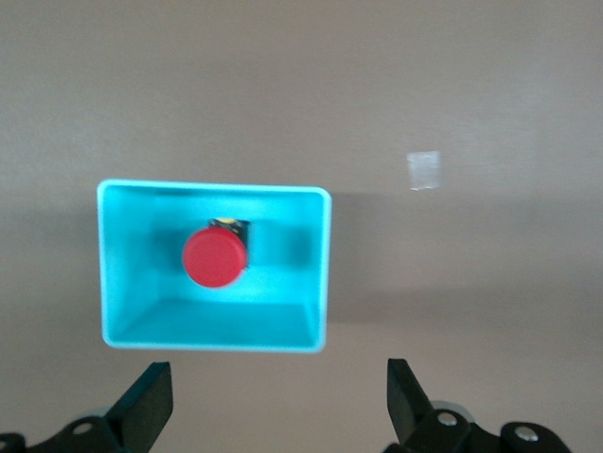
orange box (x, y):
No orange box visible
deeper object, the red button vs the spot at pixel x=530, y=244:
spot at pixel x=530, y=244
